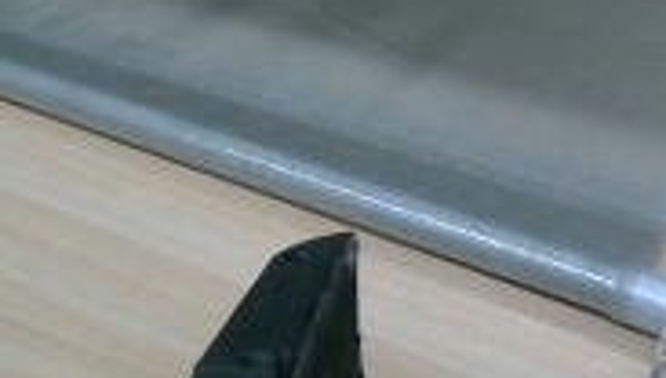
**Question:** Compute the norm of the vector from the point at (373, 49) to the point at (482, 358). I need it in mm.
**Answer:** approx. 105 mm

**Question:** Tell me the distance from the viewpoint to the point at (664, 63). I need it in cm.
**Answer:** approx. 19.8 cm

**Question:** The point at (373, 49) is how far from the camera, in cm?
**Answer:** approx. 22.7 cm

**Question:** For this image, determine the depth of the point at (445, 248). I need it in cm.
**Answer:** approx. 17.4 cm

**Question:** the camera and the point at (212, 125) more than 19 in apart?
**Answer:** no

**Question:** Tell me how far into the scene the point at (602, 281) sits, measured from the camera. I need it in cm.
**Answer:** approx. 15.3 cm

